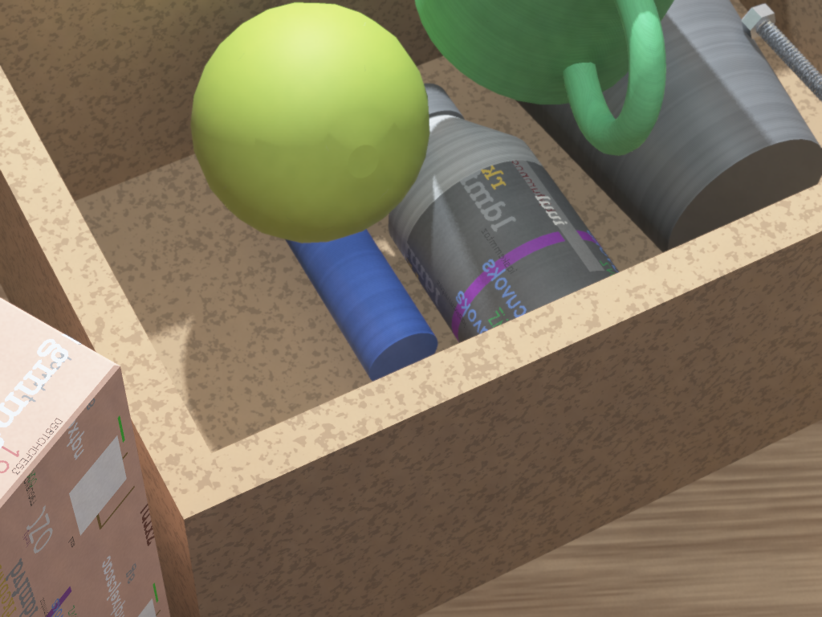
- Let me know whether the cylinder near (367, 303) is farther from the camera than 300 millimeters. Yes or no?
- yes
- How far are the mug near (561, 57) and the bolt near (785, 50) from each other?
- Best guess: 88 millimeters.
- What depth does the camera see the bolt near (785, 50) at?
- I'd estimate 592 millimeters.
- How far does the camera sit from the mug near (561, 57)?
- I'd estimate 545 millimeters.
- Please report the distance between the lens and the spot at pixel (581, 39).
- That's 537 millimeters.
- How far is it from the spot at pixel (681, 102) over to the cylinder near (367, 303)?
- roughly 115 millimeters
